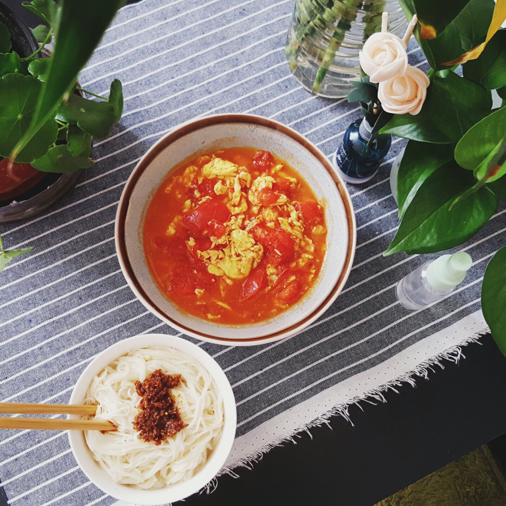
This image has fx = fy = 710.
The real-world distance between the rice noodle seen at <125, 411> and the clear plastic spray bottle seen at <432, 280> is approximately 11.1 inches.
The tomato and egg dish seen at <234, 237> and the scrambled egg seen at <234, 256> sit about 0.7 inches from each other.
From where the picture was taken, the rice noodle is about 23.1 inches away.
